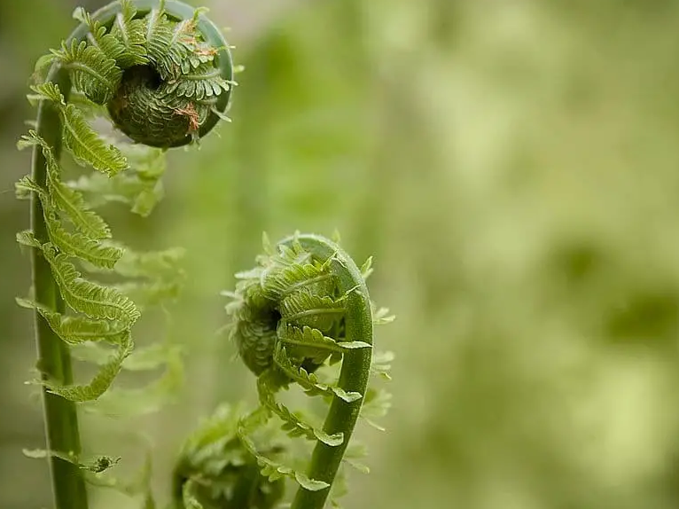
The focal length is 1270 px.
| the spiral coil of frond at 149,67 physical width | 3.8 cm |
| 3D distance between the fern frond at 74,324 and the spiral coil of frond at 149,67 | 6.3 cm |
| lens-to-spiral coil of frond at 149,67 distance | 29.2 cm |
